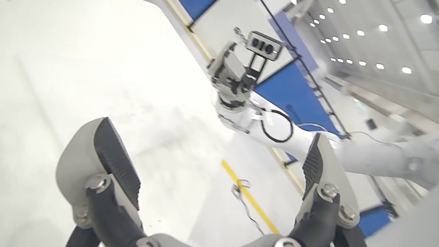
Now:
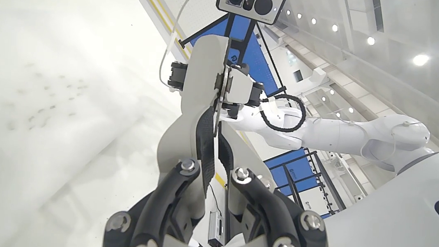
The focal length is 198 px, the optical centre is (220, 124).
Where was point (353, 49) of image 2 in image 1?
[435, 90]
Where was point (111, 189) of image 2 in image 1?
[153, 174]
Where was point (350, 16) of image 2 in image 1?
[421, 56]
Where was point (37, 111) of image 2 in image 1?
[119, 116]
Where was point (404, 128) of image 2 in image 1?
out of view
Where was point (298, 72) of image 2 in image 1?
[371, 120]
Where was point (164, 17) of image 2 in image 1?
hidden
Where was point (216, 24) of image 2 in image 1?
[271, 79]
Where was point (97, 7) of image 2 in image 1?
[163, 65]
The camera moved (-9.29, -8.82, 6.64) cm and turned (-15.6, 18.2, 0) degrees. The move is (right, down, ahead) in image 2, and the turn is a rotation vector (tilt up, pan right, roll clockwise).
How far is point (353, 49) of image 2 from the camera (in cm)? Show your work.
Same point in image 1: (435, 90)
Lens distortion: too large to triangulate
Depth by eye ≈ 534.4 cm
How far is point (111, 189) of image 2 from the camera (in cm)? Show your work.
Same point in image 1: (153, 174)
Lens distortion: small
Without the rotation = (153, 174) rotated by (15.6, -18.2, 0) degrees = (75, 122)
Shift in y = 122 - 189 = -67 px
Pixels from centre = 122 - 124 = -2 px
Depth = (focal length × move down - pixels from centre × move ahead) / shift = (198 × (-8.82) - (-2) × 6.64) / (-67) = (-1746.36 - (-13.28)) / (-67) = -1733.08 / (-67) = 25.9 cm
